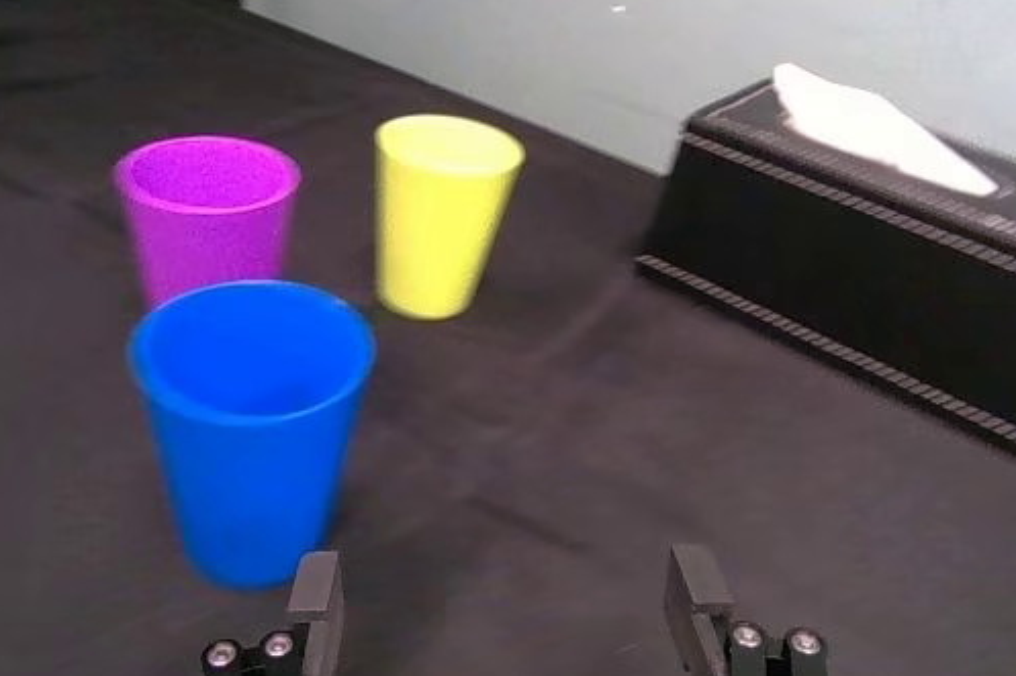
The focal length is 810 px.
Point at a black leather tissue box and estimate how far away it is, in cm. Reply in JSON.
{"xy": [957, 301], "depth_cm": 36.0}
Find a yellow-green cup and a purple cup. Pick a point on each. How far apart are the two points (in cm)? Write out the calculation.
Yellow-green cup: pixel (448, 170), depth ≈ 33.4 cm
Purple cup: pixel (211, 184), depth ≈ 33.7 cm
Gap in the image plane ≈ 10.0 cm
Depth gap = 33.7 - 33.4 = 0.3 cm
Straight-line distance = sqrt(gap in the image plane^2 + depth gap^2) = sqrt(10.0^2 + 0.3^2) = 10.0 cm
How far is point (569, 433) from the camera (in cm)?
34.0
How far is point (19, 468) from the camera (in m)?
0.278
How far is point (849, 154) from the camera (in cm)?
40.0
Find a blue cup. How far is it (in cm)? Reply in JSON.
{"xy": [252, 368], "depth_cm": 26.4}
